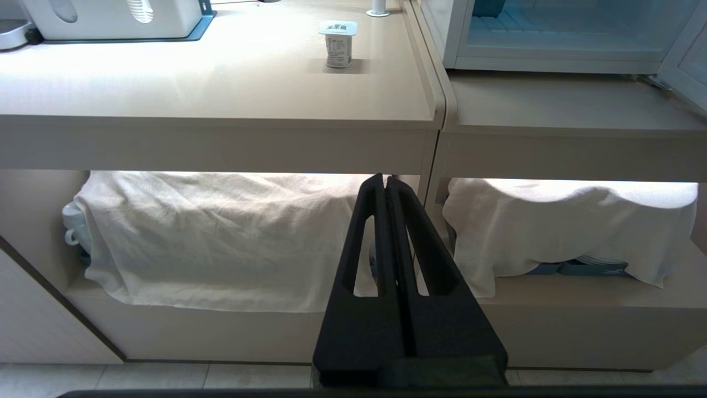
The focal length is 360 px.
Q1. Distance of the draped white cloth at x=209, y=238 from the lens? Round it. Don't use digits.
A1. eighty-three centimetres

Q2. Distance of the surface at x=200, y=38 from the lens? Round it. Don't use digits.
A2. seventy-two centimetres

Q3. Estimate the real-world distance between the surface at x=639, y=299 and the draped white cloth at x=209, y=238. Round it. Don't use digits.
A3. one hundred four centimetres

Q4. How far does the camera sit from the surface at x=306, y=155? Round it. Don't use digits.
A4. fifty-four centimetres

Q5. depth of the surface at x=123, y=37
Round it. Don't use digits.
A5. seventy centimetres

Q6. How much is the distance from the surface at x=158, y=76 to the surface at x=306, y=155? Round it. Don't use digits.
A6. twenty-nine centimetres

